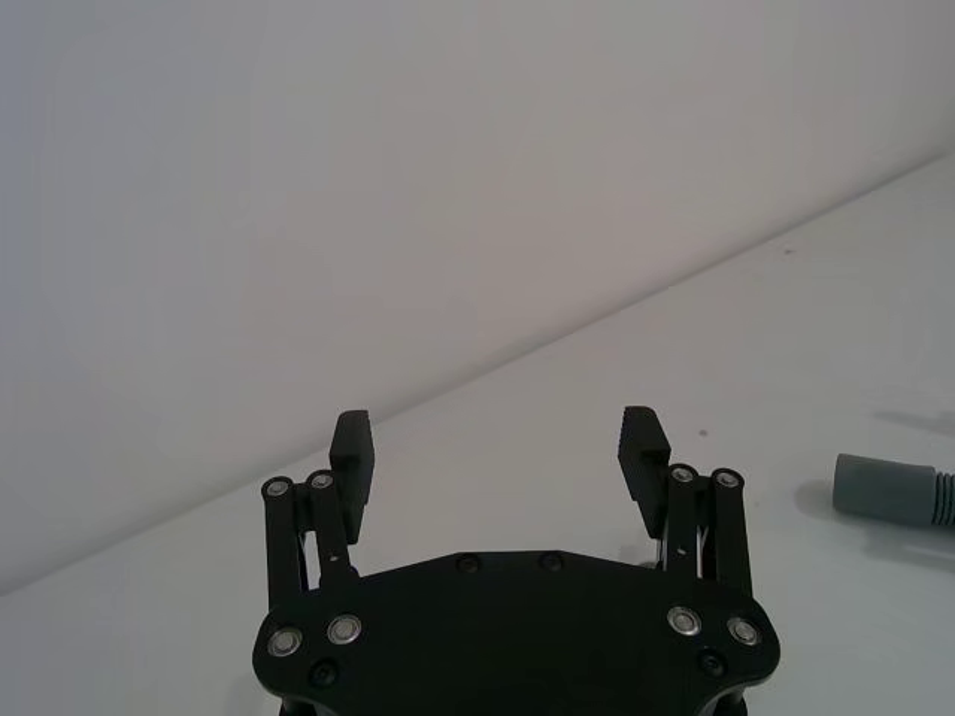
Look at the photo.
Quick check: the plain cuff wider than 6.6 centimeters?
No

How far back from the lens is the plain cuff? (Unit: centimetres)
Somewhere near 27.5 centimeters.

